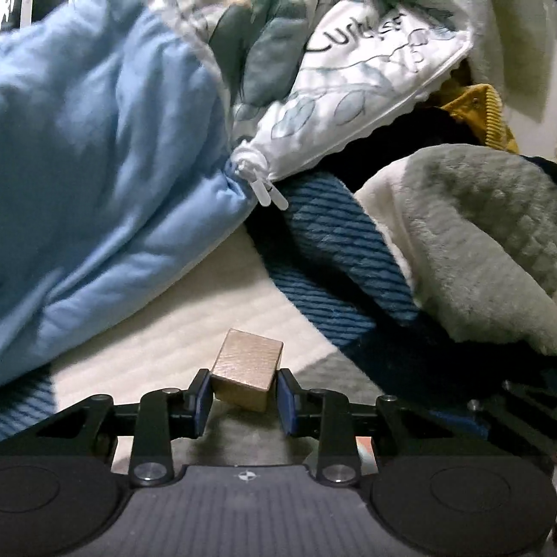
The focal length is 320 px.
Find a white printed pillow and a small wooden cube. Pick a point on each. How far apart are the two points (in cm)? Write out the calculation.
White printed pillow: pixel (361, 76), depth ≈ 19.1 cm
Small wooden cube: pixel (244, 368), depth ≈ 14.5 cm
Gap in the image plane ≈ 22.7 cm
Depth gap = 19.1 - 14.5 = 4.6 cm
Distance = √(gap in the image plane² + depth gap²) = √(22.7² + 4.6²) = 23.2 cm
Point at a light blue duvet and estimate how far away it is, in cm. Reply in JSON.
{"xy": [66, 177], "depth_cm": 14.7}
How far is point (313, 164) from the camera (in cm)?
21.5
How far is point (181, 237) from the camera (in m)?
0.191
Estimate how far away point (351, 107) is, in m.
0.193
